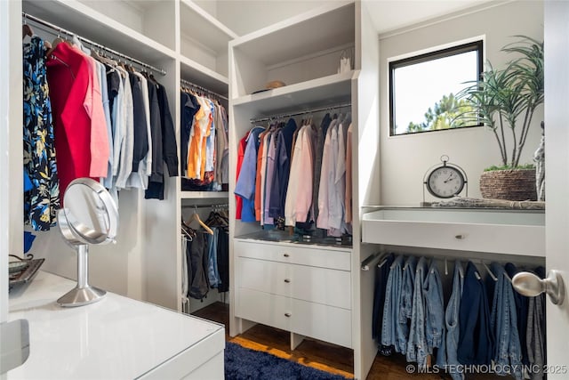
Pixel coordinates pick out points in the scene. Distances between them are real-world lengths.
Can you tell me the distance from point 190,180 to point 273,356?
4.73ft

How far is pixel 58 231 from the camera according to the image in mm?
1736

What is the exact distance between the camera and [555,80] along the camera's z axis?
1.93ft

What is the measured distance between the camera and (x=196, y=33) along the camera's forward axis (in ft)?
8.13

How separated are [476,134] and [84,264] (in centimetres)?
234

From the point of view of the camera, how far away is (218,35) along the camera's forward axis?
253 centimetres

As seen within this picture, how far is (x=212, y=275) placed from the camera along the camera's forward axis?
2.32 metres

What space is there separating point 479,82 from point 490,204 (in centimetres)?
90

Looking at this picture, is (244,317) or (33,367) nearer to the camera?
(33,367)

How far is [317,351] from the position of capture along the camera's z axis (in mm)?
1961

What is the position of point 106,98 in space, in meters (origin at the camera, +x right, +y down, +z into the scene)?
(-1.02, -0.52, 1.60)

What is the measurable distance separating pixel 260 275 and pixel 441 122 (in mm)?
1771

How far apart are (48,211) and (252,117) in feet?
5.14

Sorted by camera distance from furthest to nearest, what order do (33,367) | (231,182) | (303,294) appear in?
(231,182)
(303,294)
(33,367)

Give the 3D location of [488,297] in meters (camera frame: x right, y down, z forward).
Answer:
(1.24, 0.65, 1.69)

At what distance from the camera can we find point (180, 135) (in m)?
2.05

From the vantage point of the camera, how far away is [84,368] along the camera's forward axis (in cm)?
59

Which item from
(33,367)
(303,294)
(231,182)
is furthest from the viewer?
(231,182)

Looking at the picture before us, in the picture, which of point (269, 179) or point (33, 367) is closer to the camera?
point (33, 367)

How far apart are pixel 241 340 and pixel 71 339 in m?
1.59

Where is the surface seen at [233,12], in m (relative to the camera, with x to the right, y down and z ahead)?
(-0.53, -1.83, 2.87)

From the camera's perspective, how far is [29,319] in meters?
0.79
